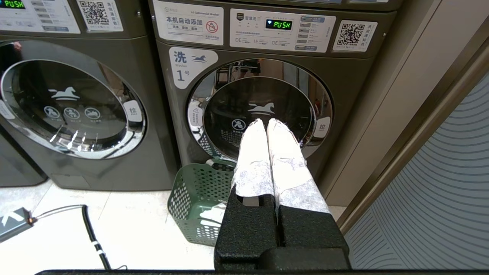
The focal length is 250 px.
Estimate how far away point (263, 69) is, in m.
0.761
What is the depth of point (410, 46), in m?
0.677
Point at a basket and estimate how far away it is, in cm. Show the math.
Position in the image: (201, 189)
Opposite edges: (187, 239), (208, 160)
Span in the image = sqrt((208 - 187)^2 + (239 - 160)^2) = 82 px
Physical span: about 36.4 cm
Distance from the camera = focal length * physical span / span in the image = 250 * 36.4 / 82 = 111.0 cm
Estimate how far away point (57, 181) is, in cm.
124.9
